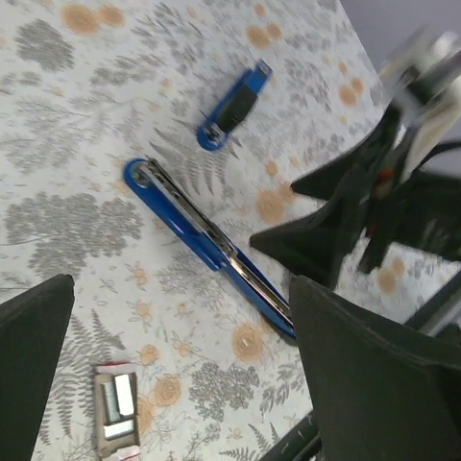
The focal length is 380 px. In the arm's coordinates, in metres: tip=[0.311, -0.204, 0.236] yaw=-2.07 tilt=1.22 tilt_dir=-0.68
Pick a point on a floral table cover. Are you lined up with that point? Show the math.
Floral table cover: at (18, 105)
Spot straight below the gripper: (74, 321)
Offset right in the picture: about -0.073 m
Offset up in the picture: about 0.207 m
Picture right, in the arm's axes = (cos(yaw), sin(yaw)) = (cos(-2.07), sin(-2.07)) = (-0.479, -0.878)
Picture up, in the arm's axes = (-sin(yaw), cos(yaw)) = (0.878, -0.479)
Move = offset right * picture right + offset up * picture up = -0.073 * (-0.479, -0.878) + 0.207 * (0.878, -0.479) = (0.217, -0.035) m
Target = tip + move = (0.311, -0.204) + (0.217, -0.035) = (0.528, -0.239) m
Length of the move = sqrt(0.217^2 + (-0.035)^2) = 0.220 m
Lined up (within 0.02 m)? 0.220 >= 0.02, so no
